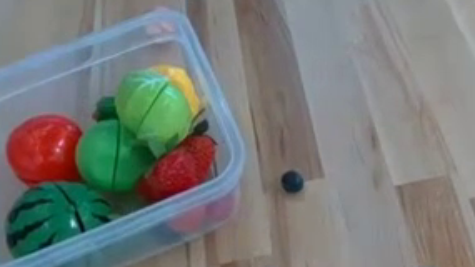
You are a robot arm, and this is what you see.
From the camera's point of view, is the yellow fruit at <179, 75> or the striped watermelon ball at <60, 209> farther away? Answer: the yellow fruit
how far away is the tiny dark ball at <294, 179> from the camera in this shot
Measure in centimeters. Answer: 38.0 cm
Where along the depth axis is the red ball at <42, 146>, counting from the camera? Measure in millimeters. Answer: 365 mm
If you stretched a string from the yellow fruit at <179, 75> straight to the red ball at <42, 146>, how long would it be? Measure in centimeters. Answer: 10.4 cm
